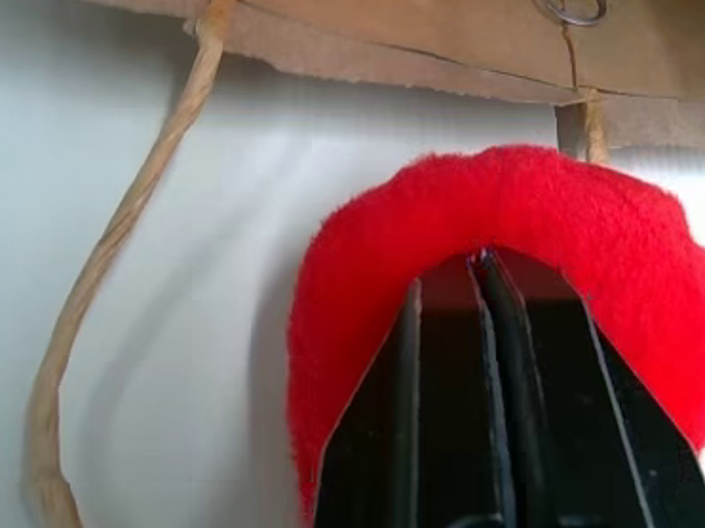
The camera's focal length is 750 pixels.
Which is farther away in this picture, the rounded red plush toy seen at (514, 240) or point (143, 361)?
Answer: Point (143, 361)
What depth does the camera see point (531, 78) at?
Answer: 15.1 centimeters
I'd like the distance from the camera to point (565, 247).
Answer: 9.9 centimeters
